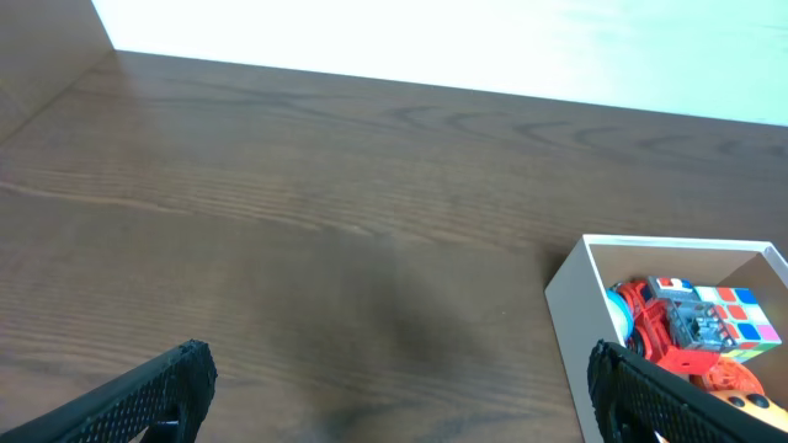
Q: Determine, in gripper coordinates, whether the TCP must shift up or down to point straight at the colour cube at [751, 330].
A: down
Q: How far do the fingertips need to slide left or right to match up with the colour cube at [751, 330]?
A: 12.2 inches right
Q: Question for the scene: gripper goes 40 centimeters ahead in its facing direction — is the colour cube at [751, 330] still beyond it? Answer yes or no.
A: no
